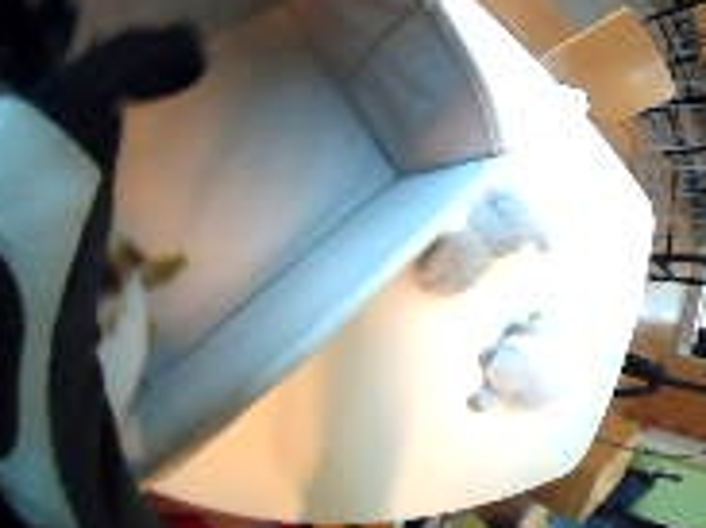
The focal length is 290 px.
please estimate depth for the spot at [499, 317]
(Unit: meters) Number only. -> 0.382
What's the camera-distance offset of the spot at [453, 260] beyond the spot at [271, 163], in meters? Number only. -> 0.042
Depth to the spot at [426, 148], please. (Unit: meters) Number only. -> 0.231
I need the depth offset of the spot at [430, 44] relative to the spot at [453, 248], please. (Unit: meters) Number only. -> -0.138
